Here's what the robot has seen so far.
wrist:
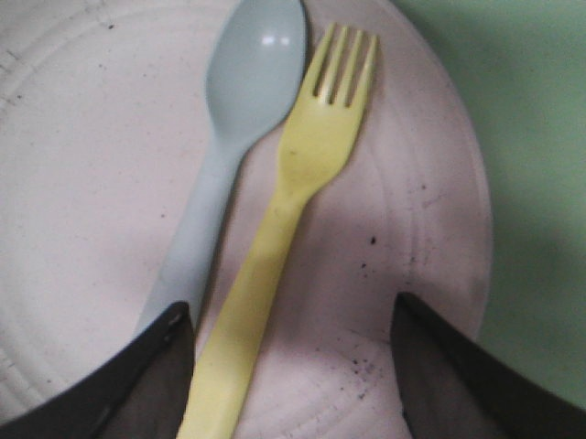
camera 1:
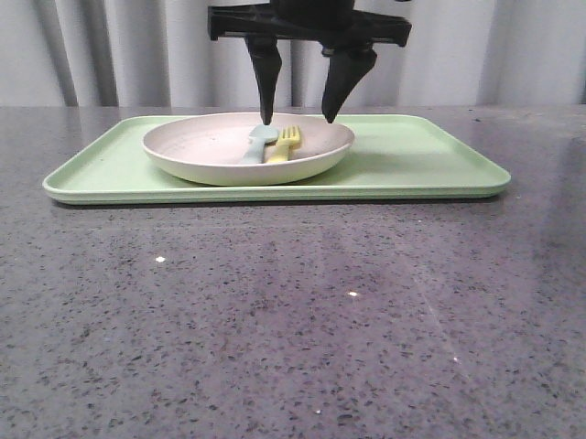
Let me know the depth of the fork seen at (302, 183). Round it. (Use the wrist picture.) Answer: Roughly 6 inches.
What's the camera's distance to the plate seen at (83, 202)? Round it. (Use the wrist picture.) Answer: Roughly 6 inches.
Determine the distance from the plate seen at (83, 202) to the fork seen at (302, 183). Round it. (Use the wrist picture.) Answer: Roughly 3 inches.
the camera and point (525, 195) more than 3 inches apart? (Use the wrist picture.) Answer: Yes.
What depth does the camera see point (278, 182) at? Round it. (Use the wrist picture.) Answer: Roughly 6 inches.
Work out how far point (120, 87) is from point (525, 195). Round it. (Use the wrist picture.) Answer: Roughly 6 inches.
